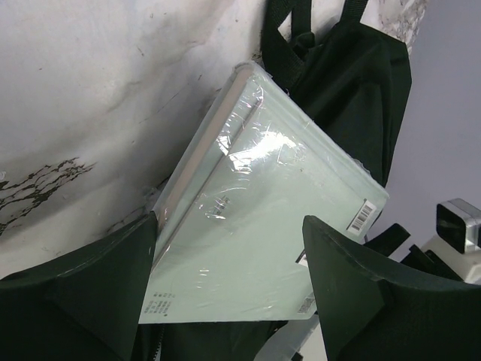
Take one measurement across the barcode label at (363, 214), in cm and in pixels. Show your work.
Actual span ≈ 2.9 cm
Edge pixels: (353, 233), (371, 203)
Span in pixels = sqrt((371 - 353)^2 + (233 - 203)^2) = 35 px
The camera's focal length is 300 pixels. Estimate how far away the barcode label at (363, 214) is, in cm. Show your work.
Depth = focal length * actual span / span in pixels = 300 * 2.9 / 35 = 24.9 cm
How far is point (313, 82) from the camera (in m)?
0.236
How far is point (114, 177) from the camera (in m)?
0.161
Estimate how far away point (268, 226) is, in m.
0.191
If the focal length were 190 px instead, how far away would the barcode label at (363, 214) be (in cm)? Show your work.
Depth = focal length * actual span / span in pixels = 190 * 2.9 / 35 = 15.7 cm
